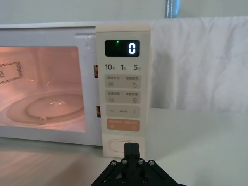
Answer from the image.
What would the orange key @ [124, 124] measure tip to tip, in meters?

about 0.059 metres

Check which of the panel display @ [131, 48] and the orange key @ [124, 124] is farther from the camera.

the orange key

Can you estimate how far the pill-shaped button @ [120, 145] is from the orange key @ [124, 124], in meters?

about 0.047 metres

